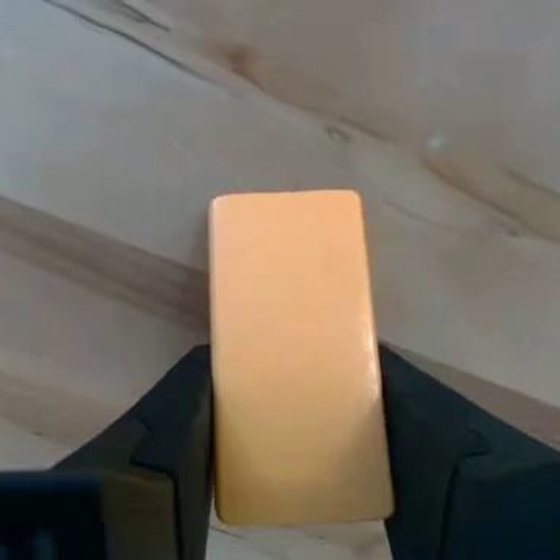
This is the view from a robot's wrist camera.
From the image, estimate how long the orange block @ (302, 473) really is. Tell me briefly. close to 5.6 centimetres
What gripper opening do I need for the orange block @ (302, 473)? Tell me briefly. The orange block @ (302, 473): about 2.8 centimetres.
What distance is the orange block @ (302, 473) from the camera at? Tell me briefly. Close to 8.3 centimetres.
